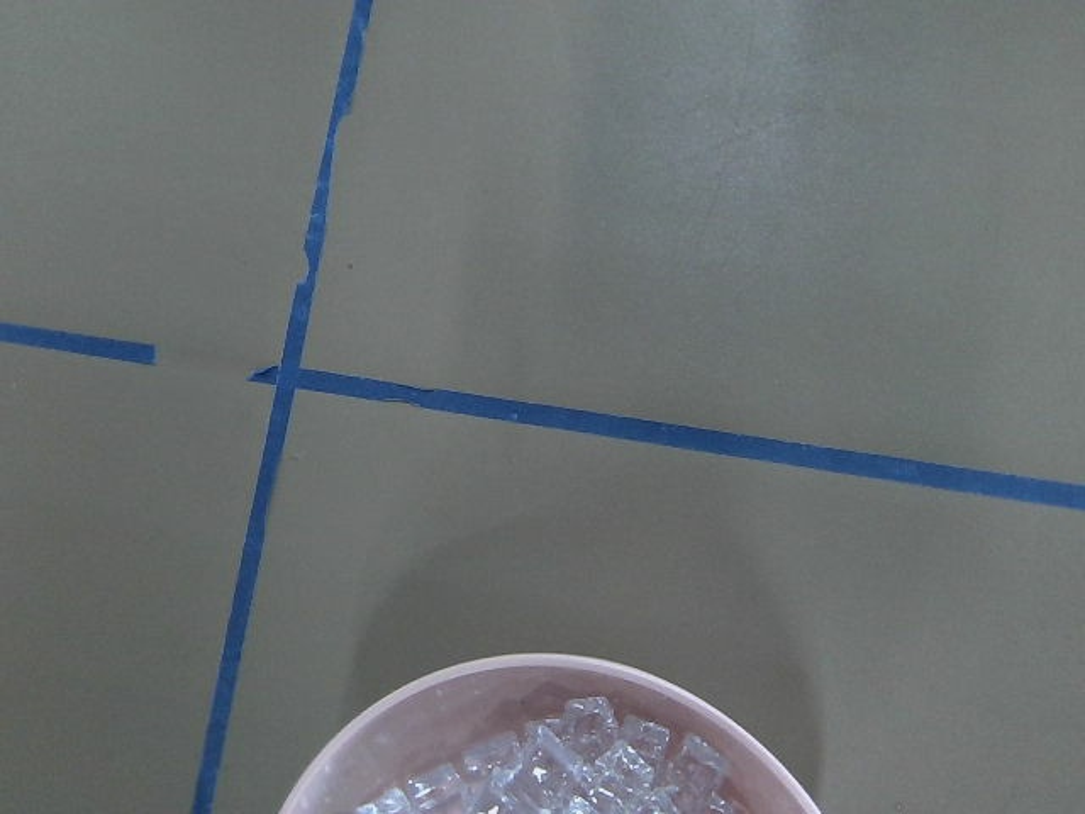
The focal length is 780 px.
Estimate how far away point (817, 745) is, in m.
0.325
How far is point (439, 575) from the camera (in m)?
0.357
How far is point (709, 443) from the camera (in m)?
0.345
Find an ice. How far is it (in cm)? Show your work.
Pixel: (589, 728)
Edges: (567, 702), (610, 745)
Size in pixels = √((610 - 567)² + (745 - 702)²) = 61 px
Physical size ≈ 2.4 cm
Distance from the camera = focal length × physical size / size in pixels = 780 × 2.4 / 61 = 30.7 cm
